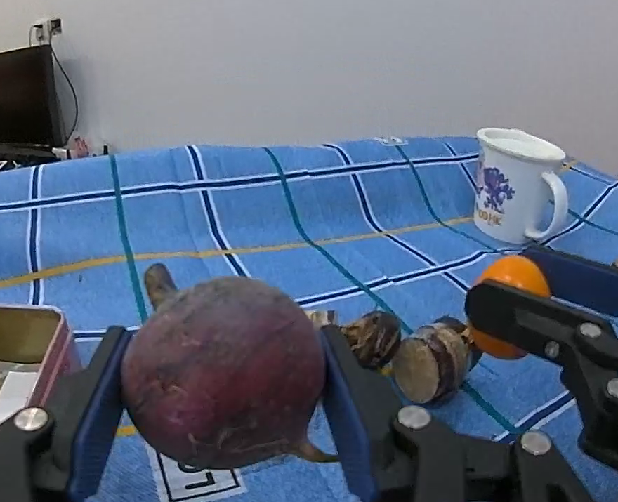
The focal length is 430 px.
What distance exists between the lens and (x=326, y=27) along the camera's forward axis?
121.7cm

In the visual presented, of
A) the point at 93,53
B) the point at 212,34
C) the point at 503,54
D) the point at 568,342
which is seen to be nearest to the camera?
the point at 568,342

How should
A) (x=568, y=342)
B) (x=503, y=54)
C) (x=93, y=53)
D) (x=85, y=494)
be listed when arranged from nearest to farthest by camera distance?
1. (x=85, y=494)
2. (x=568, y=342)
3. (x=503, y=54)
4. (x=93, y=53)

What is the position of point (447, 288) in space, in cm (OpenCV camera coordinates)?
(10.8, 2.9, 32.0)

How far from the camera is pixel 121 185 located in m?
0.354

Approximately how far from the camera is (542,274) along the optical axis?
0.161 metres

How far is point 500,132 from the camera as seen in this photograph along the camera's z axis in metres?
0.419

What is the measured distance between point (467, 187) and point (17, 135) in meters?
1.842

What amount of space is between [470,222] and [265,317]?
1.319ft

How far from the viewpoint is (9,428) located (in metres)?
0.063

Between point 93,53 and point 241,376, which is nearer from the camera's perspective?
point 241,376

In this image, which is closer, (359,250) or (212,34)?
(359,250)

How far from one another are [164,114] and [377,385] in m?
1.571

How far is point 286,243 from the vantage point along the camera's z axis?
0.367 meters

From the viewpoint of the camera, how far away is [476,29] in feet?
3.645

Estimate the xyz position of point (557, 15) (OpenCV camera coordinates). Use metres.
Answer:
(0.808, -0.684, 1.016)

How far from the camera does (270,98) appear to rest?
1363 millimetres

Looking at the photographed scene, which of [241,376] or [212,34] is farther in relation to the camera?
[212,34]

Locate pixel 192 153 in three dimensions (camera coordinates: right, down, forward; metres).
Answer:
(-0.111, -0.094, 0.393)

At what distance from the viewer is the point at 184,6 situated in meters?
1.268

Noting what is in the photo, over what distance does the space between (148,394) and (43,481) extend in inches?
1.21

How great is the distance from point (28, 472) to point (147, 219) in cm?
31.1

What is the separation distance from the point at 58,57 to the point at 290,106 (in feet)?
3.411
